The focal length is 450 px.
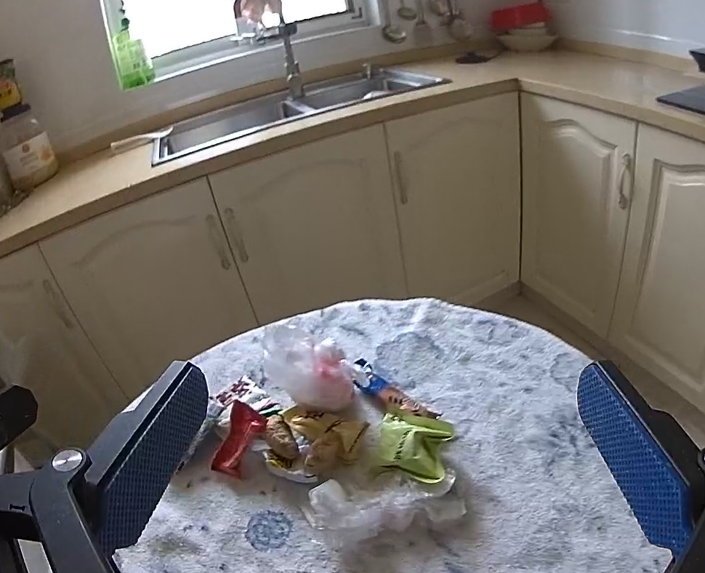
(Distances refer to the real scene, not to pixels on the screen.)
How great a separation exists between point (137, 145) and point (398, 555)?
3.900ft

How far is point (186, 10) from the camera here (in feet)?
3.922

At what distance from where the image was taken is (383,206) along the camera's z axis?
108.1cm

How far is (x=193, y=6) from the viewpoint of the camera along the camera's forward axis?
1198 mm

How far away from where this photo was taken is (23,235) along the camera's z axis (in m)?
0.778

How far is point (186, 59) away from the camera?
1261 millimetres

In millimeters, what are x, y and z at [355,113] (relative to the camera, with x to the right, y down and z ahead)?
(4, -379, 934)

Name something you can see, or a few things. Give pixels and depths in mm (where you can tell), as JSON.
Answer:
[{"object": "red wrapper", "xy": [235, 436], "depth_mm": 370}, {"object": "round table", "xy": [509, 542], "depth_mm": 270}, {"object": "green wrapper", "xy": [410, 444], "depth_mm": 320}, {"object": "steel sink", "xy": [282, 108]}]

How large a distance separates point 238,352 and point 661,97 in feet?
3.139

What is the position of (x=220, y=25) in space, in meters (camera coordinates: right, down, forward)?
(-0.459, -0.850, 1.264)

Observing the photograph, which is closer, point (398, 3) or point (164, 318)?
point (164, 318)

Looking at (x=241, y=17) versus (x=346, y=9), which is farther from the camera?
(x=346, y=9)

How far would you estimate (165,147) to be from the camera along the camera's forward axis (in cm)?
100.3

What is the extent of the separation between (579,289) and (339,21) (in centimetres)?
119.5

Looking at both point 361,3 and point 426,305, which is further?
point 361,3

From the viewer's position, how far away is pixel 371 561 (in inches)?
11.13

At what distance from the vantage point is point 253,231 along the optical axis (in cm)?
99.0

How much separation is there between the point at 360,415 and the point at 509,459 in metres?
0.137
